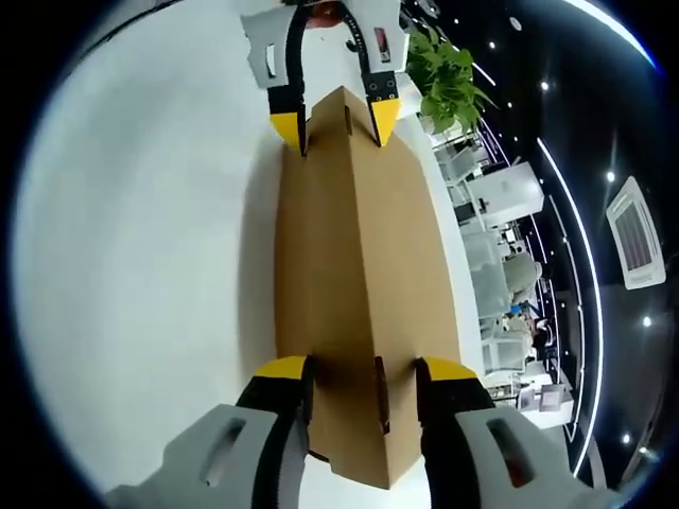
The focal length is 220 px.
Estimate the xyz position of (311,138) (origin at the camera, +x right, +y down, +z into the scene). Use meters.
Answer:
(-0.035, -0.100, 0.167)

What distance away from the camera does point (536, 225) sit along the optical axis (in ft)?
14.045

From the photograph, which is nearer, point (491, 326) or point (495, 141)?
point (491, 326)

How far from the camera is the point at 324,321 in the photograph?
118 millimetres

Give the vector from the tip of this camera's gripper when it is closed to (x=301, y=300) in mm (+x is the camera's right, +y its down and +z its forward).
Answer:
(-43, -29, 9)

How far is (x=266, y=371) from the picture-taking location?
8.3cm

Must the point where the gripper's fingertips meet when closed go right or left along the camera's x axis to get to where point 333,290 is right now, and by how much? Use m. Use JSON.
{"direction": "left", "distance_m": 0.021}

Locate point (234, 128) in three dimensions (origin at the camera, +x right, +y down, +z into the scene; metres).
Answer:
(-0.112, -0.124, 0.167)

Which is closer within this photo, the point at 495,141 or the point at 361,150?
the point at 361,150

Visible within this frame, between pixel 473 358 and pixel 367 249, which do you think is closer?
pixel 367 249

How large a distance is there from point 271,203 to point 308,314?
110 millimetres

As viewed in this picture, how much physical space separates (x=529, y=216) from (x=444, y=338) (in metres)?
6.278

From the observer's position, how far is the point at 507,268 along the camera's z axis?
2.106m

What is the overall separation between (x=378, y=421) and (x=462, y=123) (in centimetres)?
67.7

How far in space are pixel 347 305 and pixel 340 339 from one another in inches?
0.71

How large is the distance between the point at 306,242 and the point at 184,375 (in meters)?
0.119

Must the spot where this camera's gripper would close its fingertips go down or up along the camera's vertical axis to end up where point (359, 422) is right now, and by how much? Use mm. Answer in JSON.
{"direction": "down", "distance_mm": 27}

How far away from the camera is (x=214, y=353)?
0.115 meters

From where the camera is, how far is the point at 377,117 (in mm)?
145

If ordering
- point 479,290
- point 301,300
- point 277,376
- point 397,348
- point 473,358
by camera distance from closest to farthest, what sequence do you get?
point 277,376 < point 397,348 < point 301,300 < point 473,358 < point 479,290

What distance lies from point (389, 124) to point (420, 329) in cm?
15.1

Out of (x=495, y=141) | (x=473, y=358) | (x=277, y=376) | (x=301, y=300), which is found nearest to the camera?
(x=277, y=376)

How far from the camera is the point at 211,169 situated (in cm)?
14.3

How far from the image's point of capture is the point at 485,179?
479.0 centimetres

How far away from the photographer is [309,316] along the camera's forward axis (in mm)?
126

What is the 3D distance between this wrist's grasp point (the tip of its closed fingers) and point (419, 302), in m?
0.045

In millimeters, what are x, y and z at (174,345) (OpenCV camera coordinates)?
(-106, 52, 95)
